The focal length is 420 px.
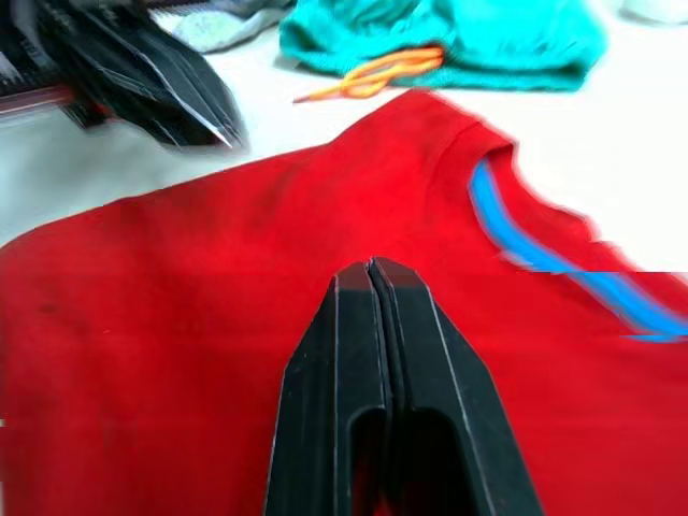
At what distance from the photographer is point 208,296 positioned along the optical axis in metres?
0.13

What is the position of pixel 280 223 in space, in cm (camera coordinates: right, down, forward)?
(-2.3, -1.2, 15.2)

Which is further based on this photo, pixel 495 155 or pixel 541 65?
pixel 541 65

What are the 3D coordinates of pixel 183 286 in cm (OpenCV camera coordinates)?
(-5.1, 1.0, 13.4)

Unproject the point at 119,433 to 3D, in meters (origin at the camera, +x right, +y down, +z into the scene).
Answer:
(-0.055, 0.043, 0.101)

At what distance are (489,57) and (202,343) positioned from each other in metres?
0.28

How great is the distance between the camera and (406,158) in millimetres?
180

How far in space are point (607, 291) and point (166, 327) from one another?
5.51 inches

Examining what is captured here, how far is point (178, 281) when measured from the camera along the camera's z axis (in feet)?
0.45

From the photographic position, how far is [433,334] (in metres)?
0.07

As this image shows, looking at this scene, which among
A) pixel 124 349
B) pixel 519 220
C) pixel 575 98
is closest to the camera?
pixel 124 349

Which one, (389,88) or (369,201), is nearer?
(369,201)

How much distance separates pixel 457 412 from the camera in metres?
0.06

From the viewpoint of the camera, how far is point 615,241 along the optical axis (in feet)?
0.56

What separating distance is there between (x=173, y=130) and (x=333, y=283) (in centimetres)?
8.0

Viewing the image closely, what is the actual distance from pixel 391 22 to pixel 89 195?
24.7cm

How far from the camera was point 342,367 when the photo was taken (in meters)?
0.06

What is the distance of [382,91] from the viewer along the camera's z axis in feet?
0.92

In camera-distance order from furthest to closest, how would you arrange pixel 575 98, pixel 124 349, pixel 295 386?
1. pixel 575 98
2. pixel 124 349
3. pixel 295 386

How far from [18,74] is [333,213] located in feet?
0.37

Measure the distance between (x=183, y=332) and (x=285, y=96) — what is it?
0.20m

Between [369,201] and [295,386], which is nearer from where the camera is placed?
[295,386]

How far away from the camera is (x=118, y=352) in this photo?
0.390 ft
